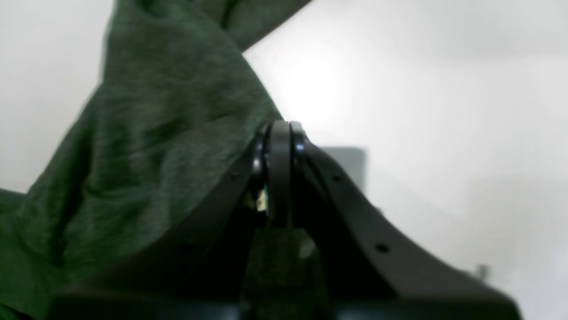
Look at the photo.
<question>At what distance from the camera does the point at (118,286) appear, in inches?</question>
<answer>1.8 inches.</answer>
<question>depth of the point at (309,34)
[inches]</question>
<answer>4.6 inches.</answer>
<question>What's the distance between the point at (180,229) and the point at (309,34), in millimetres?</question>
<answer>102 millimetres.</answer>
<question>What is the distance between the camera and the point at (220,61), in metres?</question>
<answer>0.119 metres.</answer>
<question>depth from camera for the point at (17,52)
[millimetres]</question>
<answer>138 millimetres.</answer>
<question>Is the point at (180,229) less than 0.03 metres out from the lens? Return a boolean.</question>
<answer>False</answer>
